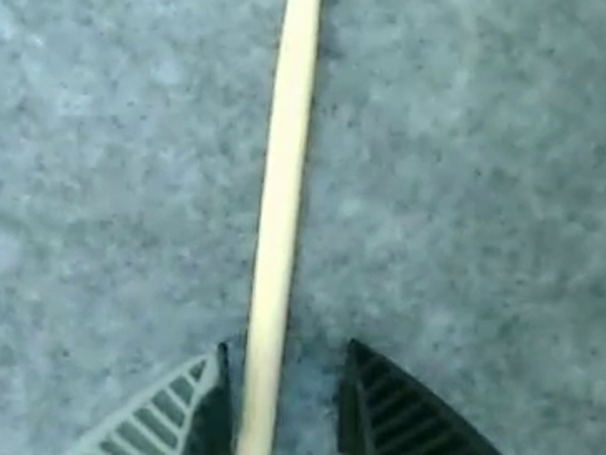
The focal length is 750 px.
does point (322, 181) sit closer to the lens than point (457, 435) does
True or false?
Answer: False.
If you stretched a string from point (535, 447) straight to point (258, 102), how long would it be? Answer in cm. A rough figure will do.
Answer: ~8 centimetres.
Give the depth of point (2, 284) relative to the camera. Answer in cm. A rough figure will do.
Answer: ~13 centimetres.
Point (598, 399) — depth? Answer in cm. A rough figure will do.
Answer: ~14 centimetres.
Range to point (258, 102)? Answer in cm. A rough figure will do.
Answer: ~12 centimetres.
